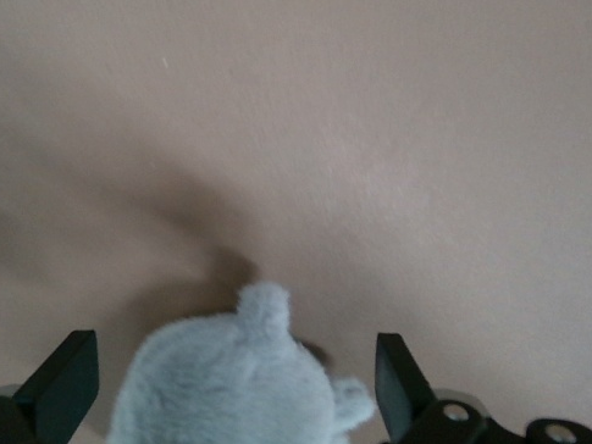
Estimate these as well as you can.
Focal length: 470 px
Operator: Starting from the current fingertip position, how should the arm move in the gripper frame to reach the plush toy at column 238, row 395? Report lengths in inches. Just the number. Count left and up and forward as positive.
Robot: 0.0, -0.5, -0.1
